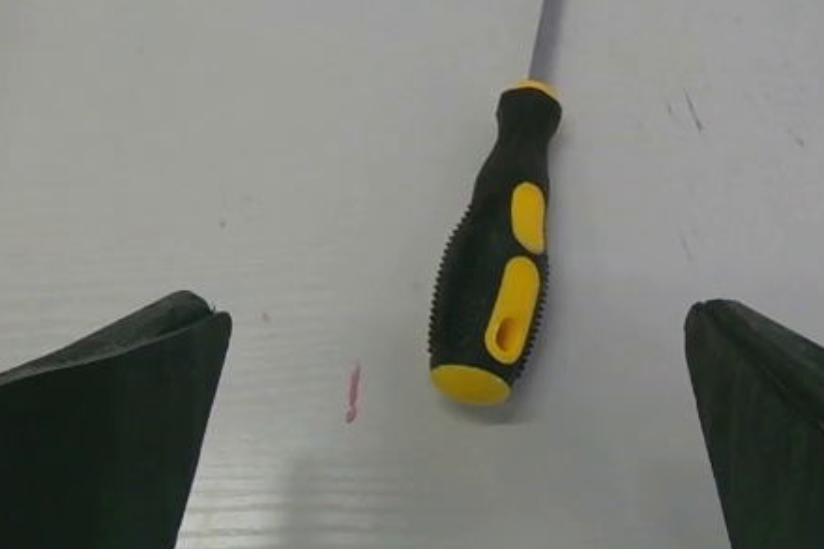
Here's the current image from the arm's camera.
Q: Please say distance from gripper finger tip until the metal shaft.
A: 15cm
